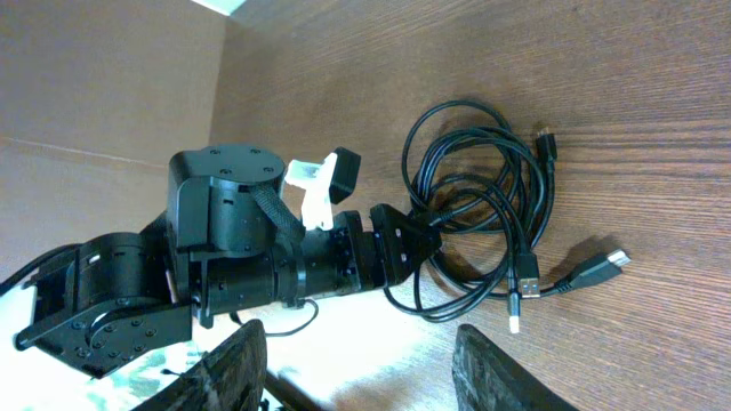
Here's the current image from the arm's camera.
the point at <332, 135> depth value:
540 millimeters.
depth order the point at <451, 351> vs the point at <672, 377> - farther:
The point at <451, 351>.
less depth (the point at <438, 188> vs the point at <313, 95>):
The point at <438, 188>.
the point at <492, 90> distance from lens:
351 millimeters.
the point at <672, 377> to the point at <492, 90> dist:
258 millimeters.
